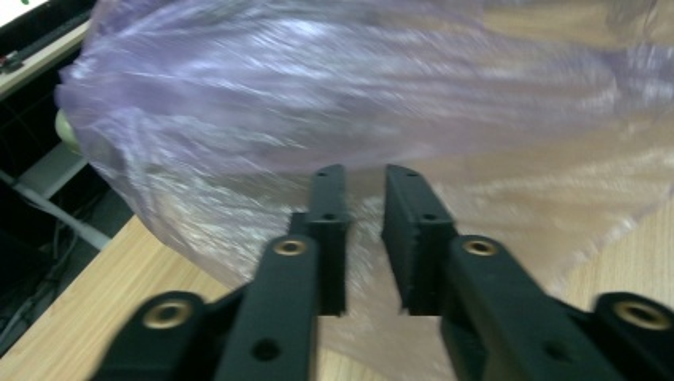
Query: Determine whether pixel 166,356 or pixel 85,218 is closer to the camera.
Result: pixel 166,356
Query: depth from camera for pixel 617,273
Result: 8.6 inches
Query: Looking at this photo, what's the depth of pixel 46,259?
Result: 56.7 inches
Query: For this image, determine the depth of pixel 479,273.
Result: 2.5 inches
Query: Of pixel 27,18 and pixel 493,351, which one is farther from the camera?
Result: pixel 27,18
